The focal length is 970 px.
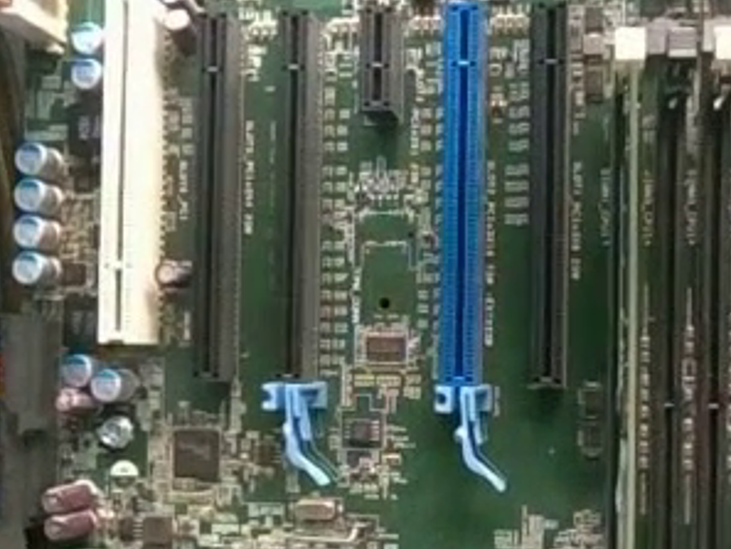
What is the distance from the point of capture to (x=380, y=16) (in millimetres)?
240

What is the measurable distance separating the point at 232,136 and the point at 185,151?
0.65 inches

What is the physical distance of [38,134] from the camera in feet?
0.876

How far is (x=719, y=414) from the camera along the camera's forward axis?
0.217 meters

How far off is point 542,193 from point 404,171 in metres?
0.036

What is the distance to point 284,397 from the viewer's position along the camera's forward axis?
0.228 metres

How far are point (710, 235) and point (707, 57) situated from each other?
4.1 cm

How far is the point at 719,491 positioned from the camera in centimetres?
21.6

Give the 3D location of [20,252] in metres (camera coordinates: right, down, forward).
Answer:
(-0.087, -0.005, 0.260)

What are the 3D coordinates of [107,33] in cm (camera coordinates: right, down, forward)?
(-6.2, -5.8, 24.8)

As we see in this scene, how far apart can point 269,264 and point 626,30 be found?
103mm

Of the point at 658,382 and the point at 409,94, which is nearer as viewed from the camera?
the point at 658,382

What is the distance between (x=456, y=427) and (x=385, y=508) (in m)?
0.027

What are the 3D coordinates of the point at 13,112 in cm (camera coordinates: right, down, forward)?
(-8.9, -4.1, 26.4)

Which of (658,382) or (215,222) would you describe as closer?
(658,382)

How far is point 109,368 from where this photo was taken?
250 millimetres

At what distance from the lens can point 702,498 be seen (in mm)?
216

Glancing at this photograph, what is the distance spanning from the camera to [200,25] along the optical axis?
24.9 cm

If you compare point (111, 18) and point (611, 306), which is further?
point (111, 18)

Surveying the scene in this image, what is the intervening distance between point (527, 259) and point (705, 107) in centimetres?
5.5

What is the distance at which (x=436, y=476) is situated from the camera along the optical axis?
0.234 m
